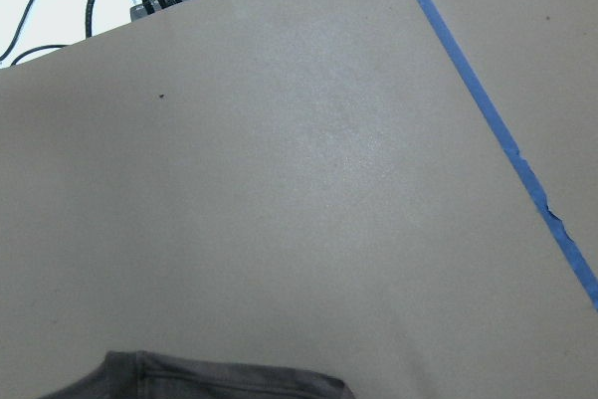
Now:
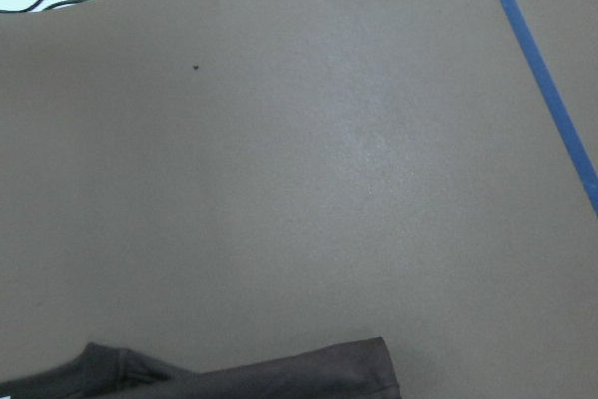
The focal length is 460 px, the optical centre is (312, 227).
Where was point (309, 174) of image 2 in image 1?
[273, 175]
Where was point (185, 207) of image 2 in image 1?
[170, 219]
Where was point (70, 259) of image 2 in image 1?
[77, 277]
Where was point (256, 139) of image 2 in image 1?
[222, 151]
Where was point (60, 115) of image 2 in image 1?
[48, 155]
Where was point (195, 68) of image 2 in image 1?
[161, 96]
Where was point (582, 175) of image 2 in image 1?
[502, 142]
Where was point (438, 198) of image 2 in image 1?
[384, 179]
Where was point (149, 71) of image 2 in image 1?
[121, 104]
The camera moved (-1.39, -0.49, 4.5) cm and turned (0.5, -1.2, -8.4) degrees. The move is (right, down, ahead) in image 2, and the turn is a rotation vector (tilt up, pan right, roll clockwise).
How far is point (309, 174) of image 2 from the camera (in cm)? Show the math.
Same point in image 1: (273, 175)
Lens distortion: small
With the camera's turn undone = (273, 175) rotated by (-0.5, 1.2, 8.4) degrees = (290, 175)
Disparity in x = 290 - 309 = -19 px
Pixels from centre = 290 - 312 = -22 px
Depth = (focal length * move right - pixels from centre * move ahead) / disparity = (460 * (-1.39) - (-22) * 4.5) / (-19) = (-639.4 - (-99)) / (-19) = -540.4 / (-19) = 28.4 cm
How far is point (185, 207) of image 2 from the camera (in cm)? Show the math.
Same point in image 1: (170, 219)
Lens distortion: small
With the camera's turn undone = (170, 219) rotated by (-0.5, 1.2, 8.4) degrees = (183, 203)
Disparity in y = 203 - 207 = -4 px, too small to triangulate
Depth: about 27.9 cm
